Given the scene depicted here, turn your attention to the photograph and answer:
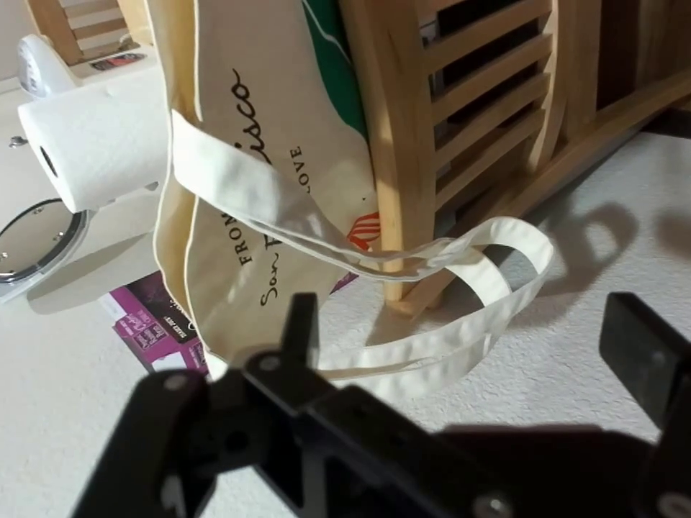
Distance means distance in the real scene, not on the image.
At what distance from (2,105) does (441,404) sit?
7.829 feet

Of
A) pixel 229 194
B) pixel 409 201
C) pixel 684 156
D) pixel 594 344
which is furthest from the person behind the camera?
pixel 684 156

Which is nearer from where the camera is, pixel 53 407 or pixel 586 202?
pixel 53 407

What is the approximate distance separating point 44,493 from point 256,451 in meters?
0.600

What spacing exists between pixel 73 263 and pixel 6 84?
1851mm

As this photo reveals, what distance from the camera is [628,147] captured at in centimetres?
98.2

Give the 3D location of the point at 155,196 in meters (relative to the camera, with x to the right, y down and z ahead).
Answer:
(-0.422, -0.138, 1.189)

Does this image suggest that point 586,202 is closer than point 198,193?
No

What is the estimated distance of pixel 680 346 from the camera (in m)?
0.123

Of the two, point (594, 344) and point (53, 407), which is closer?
point (594, 344)

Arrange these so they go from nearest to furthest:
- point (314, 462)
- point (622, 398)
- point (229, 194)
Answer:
1. point (314, 462)
2. point (229, 194)
3. point (622, 398)

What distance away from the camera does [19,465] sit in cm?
62.6

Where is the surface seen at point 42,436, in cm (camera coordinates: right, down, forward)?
(-37.0, 21.7, 65.9)

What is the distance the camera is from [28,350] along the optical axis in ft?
2.664

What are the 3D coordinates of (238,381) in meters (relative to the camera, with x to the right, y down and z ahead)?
(-0.023, 0.027, 0.116)

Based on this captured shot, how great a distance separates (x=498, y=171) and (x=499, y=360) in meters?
0.266

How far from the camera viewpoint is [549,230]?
80.0 centimetres

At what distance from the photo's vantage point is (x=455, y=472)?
74 millimetres

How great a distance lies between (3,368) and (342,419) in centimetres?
86.5

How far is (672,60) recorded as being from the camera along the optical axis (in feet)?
3.373

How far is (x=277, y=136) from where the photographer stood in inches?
14.38

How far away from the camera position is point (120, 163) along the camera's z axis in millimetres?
645

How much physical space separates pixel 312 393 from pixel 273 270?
1.020 ft
